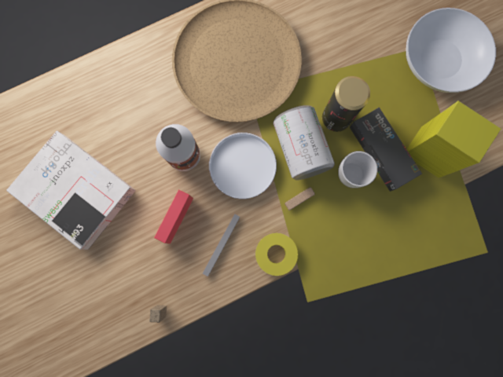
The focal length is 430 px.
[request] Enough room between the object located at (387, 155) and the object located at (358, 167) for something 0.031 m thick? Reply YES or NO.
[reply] NO
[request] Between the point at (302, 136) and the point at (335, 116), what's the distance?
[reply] Approx. 0.062 m
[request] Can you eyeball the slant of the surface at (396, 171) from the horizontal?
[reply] Approx. 0 degrees
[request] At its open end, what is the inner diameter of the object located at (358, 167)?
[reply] Approx. 0.055 m
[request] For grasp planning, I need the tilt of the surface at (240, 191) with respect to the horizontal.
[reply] Approx. 0 degrees
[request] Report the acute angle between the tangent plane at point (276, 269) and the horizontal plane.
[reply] Approx. 0 degrees
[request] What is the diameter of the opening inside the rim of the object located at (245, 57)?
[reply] Approx. 0.224 m
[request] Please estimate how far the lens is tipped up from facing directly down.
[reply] Approx. 8 degrees
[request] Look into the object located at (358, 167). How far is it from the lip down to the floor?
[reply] Approx. 0.058 m
